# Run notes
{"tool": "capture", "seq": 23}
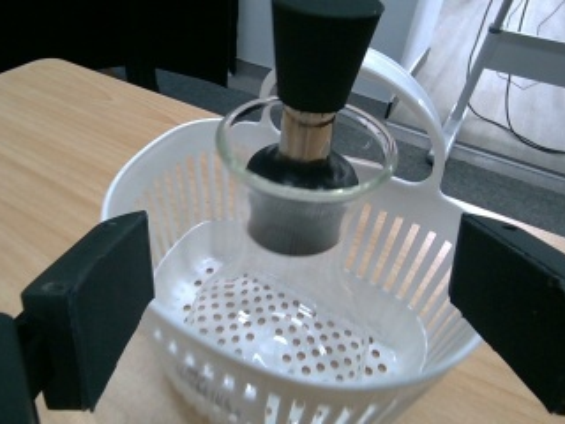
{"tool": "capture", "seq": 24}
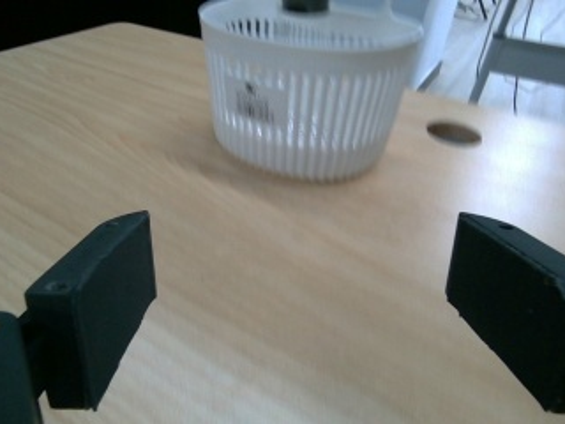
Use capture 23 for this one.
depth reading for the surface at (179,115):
39cm
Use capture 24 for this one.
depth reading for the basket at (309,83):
24cm
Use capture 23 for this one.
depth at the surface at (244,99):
172cm
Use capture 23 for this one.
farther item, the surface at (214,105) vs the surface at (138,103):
The surface at (214,105)
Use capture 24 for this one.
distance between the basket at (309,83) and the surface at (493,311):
19cm
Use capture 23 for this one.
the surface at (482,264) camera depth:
9cm
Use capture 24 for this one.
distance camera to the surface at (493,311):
9cm
